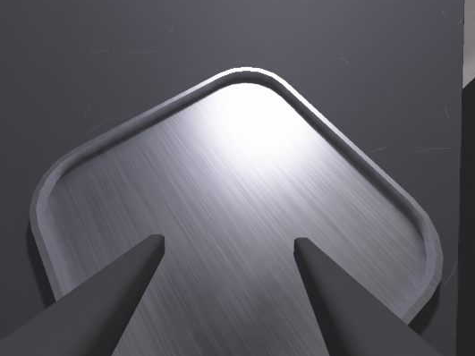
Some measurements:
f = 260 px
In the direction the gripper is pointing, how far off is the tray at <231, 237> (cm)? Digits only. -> 4.7
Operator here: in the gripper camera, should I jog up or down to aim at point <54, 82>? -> up
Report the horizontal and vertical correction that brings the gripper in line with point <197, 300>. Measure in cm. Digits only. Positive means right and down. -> (-2.1, +4.8)
